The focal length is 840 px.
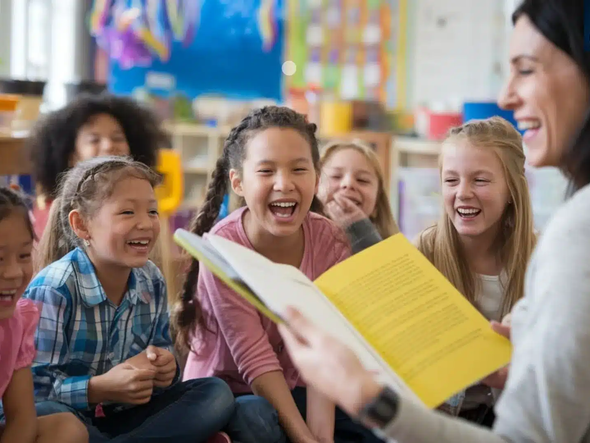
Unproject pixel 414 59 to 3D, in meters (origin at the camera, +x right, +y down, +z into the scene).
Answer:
(0.80, -1.09, 5.61)

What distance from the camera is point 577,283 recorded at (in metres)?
0.83

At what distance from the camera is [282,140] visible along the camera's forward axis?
1755 millimetres

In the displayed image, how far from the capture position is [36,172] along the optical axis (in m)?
2.57

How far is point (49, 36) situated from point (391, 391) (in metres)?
4.91

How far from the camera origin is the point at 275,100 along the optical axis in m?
5.67

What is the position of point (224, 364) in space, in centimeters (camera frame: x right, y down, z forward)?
(-15, 31, 178)

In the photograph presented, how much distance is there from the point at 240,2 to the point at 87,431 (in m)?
4.64

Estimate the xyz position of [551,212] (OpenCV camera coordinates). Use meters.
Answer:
(1.09, -0.04, 3.54)

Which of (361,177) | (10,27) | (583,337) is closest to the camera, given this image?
(583,337)

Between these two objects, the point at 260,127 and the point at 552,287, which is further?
the point at 260,127

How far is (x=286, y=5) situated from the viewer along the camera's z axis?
566cm

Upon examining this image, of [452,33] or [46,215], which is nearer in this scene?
[46,215]

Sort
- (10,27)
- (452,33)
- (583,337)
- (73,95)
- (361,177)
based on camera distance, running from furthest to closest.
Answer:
(452,33)
(10,27)
(73,95)
(361,177)
(583,337)

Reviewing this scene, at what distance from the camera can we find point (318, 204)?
2.04m

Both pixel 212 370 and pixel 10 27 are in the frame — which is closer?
pixel 212 370

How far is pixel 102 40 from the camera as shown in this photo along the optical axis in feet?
18.6

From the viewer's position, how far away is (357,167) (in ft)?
7.17

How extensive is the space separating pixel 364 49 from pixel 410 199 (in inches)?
68.2

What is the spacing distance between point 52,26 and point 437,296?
4.76 m

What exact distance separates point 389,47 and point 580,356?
4992 mm

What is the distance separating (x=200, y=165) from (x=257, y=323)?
356 cm

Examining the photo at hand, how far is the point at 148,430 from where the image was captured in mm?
1490
